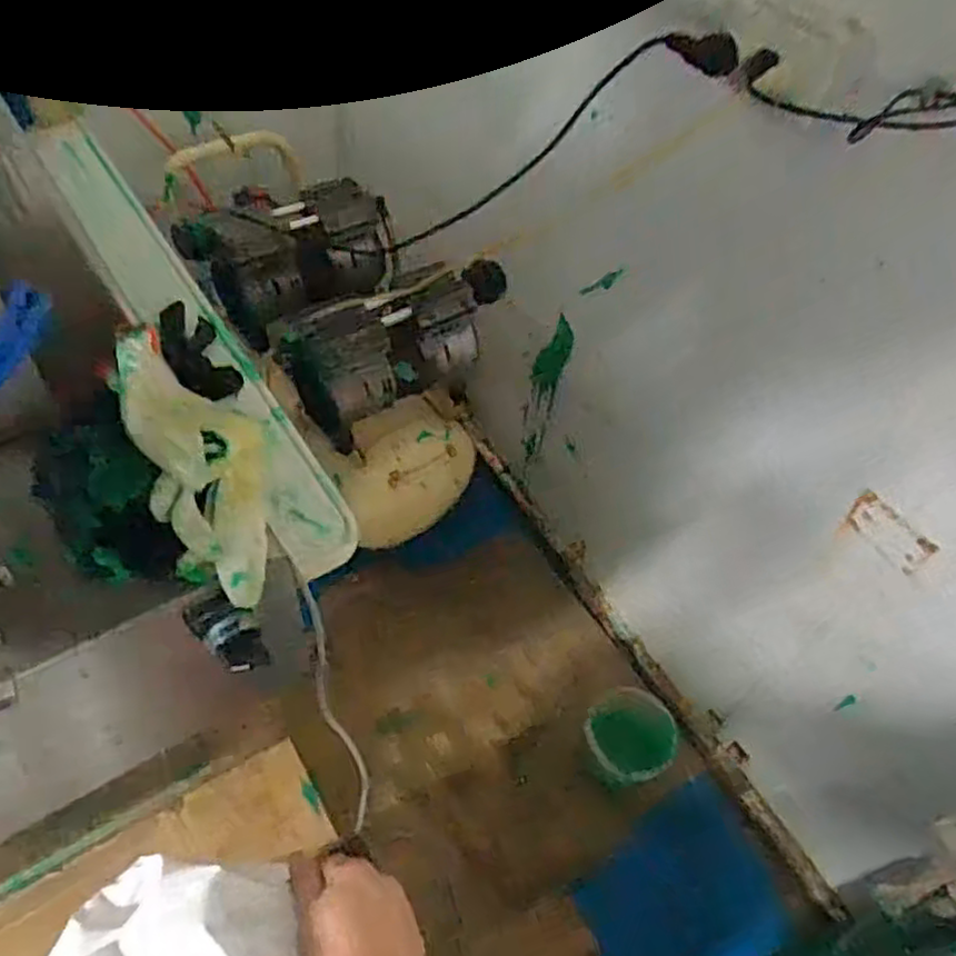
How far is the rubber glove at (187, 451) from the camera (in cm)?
36.6
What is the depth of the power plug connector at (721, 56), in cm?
67.8
